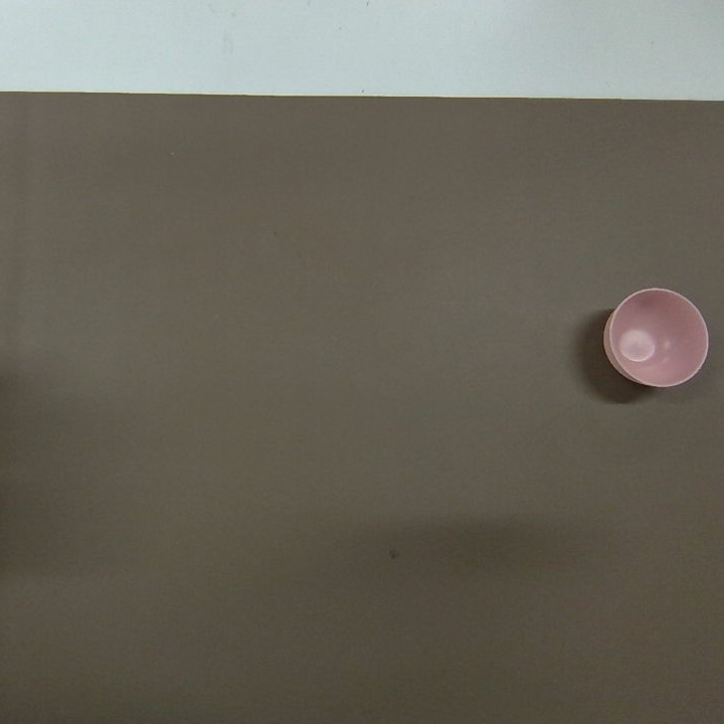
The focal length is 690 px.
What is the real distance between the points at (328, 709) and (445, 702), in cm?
14.2
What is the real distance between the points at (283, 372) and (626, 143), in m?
0.559
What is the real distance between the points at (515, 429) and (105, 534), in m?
0.531
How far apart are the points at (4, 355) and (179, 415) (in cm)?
23.8
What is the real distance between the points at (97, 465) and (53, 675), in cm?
25.2
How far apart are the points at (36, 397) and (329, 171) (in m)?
0.481
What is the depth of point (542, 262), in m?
0.899
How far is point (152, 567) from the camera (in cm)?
84.5
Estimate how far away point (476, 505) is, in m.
0.859
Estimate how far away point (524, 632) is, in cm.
84.3
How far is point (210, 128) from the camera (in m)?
0.927
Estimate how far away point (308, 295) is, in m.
0.894
